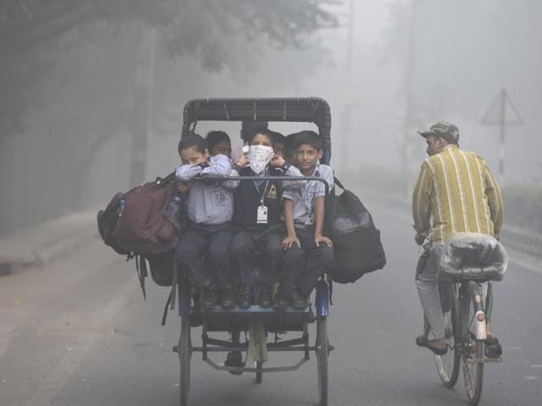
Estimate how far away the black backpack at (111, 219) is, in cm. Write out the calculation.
Edge pixels: (118, 192), (122, 254)
Real size ≈ 38.1 cm
Apparent size = √((122 − 118)² + (254 − 192)²) = 62 px
Focal length ≈ 1890 px
Distance = focal length × real size / apparent size = 1890 × 38.1 / 62 = 1161.4 cm
